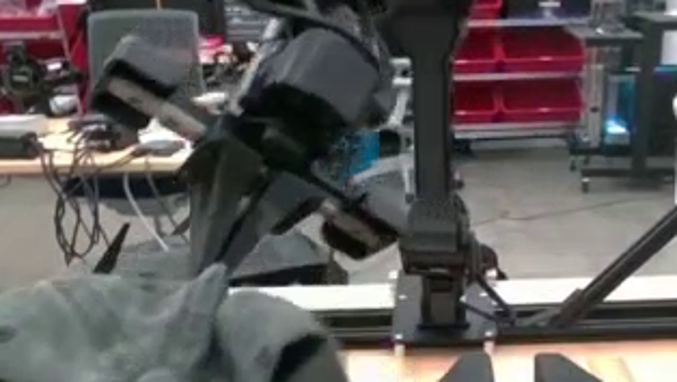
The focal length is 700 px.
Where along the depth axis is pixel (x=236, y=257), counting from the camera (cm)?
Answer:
38.0
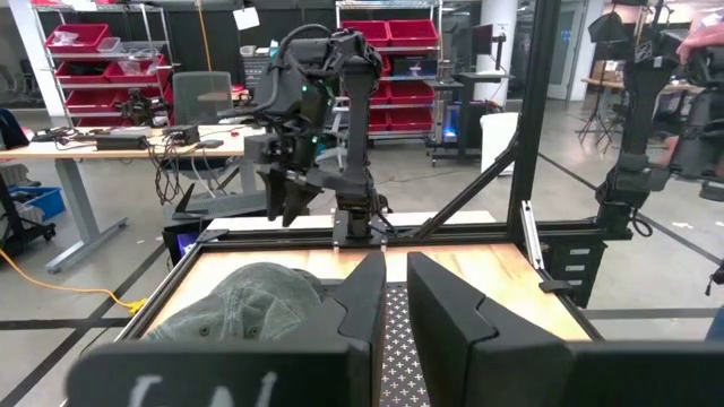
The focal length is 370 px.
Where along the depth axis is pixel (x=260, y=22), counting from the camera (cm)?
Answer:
433.4
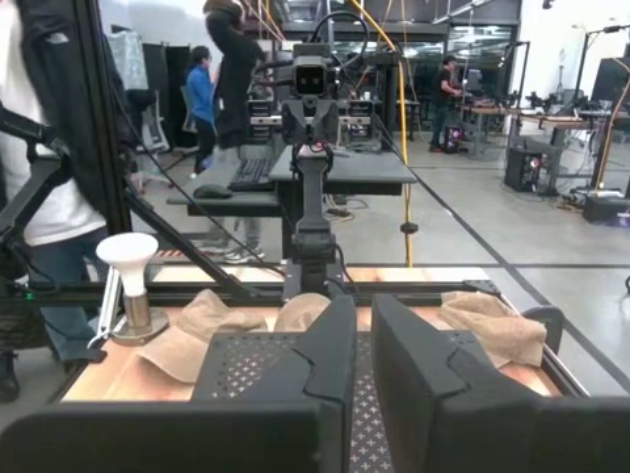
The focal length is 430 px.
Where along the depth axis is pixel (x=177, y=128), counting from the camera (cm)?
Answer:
497.1
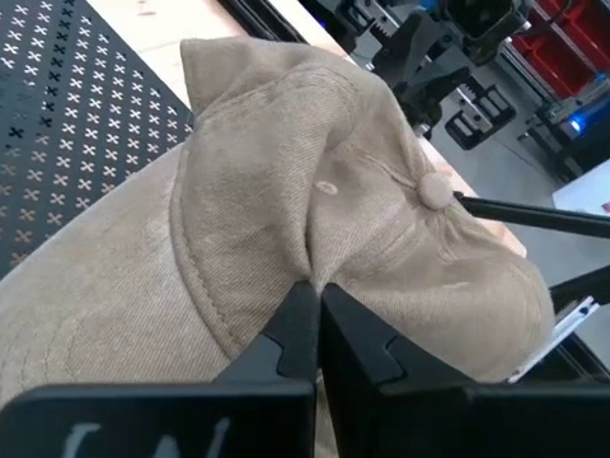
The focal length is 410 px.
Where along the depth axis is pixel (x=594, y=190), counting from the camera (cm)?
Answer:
303.0
